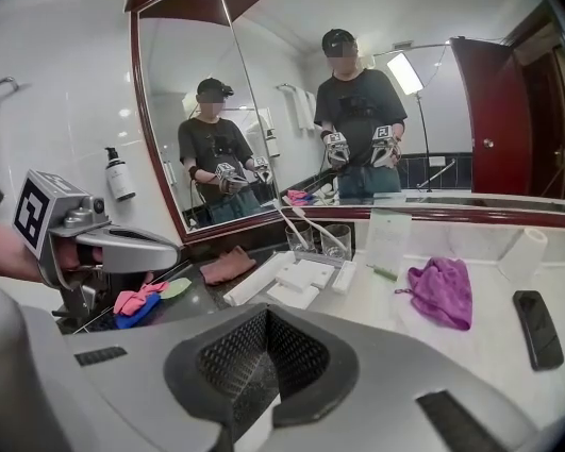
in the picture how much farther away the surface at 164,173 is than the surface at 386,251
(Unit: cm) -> 11.8 cm.
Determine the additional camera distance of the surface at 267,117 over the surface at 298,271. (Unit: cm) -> 54.8 cm.
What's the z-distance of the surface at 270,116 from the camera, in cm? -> 91.6 cm.
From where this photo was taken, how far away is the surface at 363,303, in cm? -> 27.4 cm.
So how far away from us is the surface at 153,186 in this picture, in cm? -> 43.2 cm.
